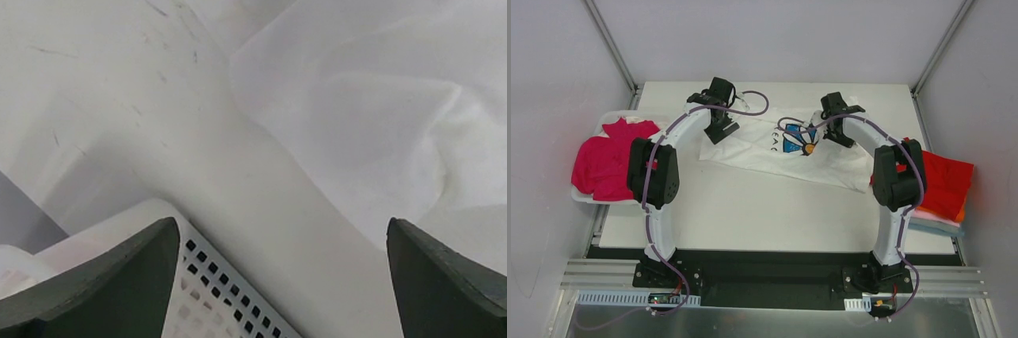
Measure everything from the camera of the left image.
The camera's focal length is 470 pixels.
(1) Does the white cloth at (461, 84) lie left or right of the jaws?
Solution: right
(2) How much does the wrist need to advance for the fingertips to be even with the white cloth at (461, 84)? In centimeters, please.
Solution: around 6.5 centimeters
